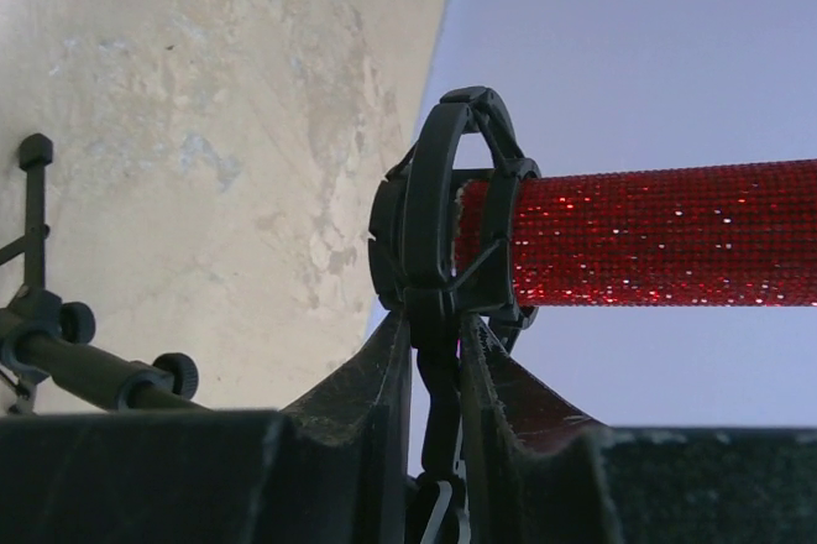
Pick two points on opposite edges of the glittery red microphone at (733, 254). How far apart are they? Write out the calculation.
Actual size ≈ 3.5 cm
Opposite edges: (732, 165), (734, 304)
Size in pixels = √((734 - 732)² + (304 - 165)²) = 139 px
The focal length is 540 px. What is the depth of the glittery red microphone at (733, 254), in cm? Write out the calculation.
Distance from the camera = focal length · actual size / size in pixels = 540 · 3.5 / 139 = 13.6 cm
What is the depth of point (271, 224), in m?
0.464
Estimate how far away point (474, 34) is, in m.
0.668
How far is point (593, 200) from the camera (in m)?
0.138
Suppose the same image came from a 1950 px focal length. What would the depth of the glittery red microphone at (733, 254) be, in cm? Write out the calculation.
Distance from the camera = focal length · actual size / size in pixels = 1950 · 3.5 / 139 = 49.1 cm
